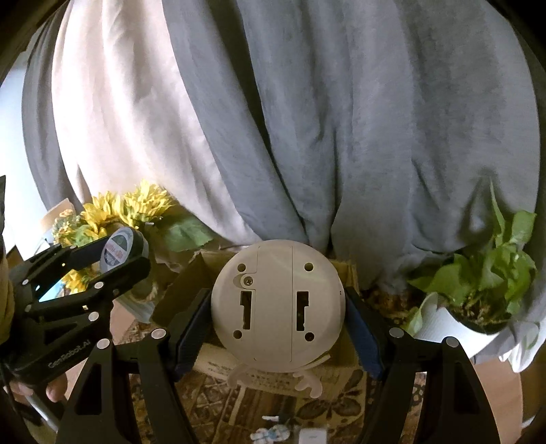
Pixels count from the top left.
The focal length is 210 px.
1. Say the depth of point (231, 368). Give it in centimetres. No need to be exact.
approximately 20 centimeters
2. I need to know if point (416, 129) is closer than 50 centimeters to the camera.
yes
3. Check if point (204, 295) is closer to camera than point (264, 56).
yes
4. Estimate depth: point (358, 298). Give it in centimetres. No need to be exact.
approximately 10 centimeters
5. Which sits in front relative to the camera, point (203, 298) or point (119, 245)?
point (203, 298)
6. Between point (119, 245) and point (204, 295), what's the distance (centimetres)? No need to be exact.
approximately 10 centimeters
7. how far between point (231, 368) and point (264, 56)
Give it in centimetres. No need to be exact.
approximately 36 centimeters
8. Point (416, 129) is how far from point (203, 298) (centimetres)? No need to be exact.
approximately 33 centimeters
